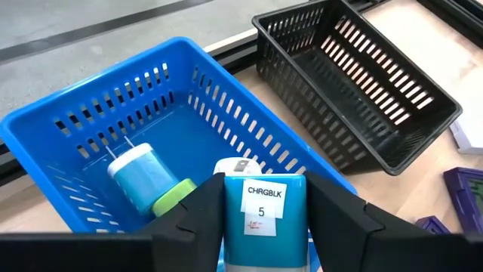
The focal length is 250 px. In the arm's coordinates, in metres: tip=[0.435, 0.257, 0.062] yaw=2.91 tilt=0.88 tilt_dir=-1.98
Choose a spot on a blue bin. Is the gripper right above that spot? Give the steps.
Blue bin: pixel (167, 99)
Going straight down, the gripper lands at: (237, 214)
Error right in the image ≈ -0.057 m
Error up in the image ≈ 0.076 m
Image right, in the arm's axes = (cos(yaw), sin(yaw)) = (cos(2.91), sin(2.91)) = (-0.973, 0.230)
Image up, in the arm's axes = (-sin(yaw), cos(yaw)) = (-0.230, -0.973)
Move = error right · image right + error up · image up = -0.057 · (-0.973, 0.230) + 0.076 · (-0.230, -0.973) = (0.038, -0.087) m
New position = tip + move = (0.435, 0.257) + (0.038, -0.087) = (0.473, 0.170) m
Length of the move = √(0.038² + (-0.087)²) = 0.095 m
Lined up (within 0.02 m)? 0.095 ≥ 0.02, so no
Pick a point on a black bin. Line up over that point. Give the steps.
Black bin: pixel (373, 109)
Going straight down, the gripper lands at: (237, 214)
Error right in the image ≈ 0.136 m
Error up in the image ≈ 0.107 m
Image right, in the arm's axes = (cos(yaw), sin(yaw)) = (cos(2.91), sin(2.91)) = (-0.973, 0.230)
Image up, in the arm's axes = (-sin(yaw), cos(yaw)) = (-0.230, -0.973)
Move = error right · image right + error up · image up = 0.136 · (-0.973, 0.230) + 0.107 · (-0.230, -0.973) = (-0.157, -0.073) m
New position = tip + move = (0.435, 0.257) + (-0.157, -0.073) = (0.278, 0.184) m
Length of the move = √((-0.157)² + (-0.073)²) = 0.173 m
Lined up before the move (within 0.02 m)? 0.173 ≥ 0.02, so no
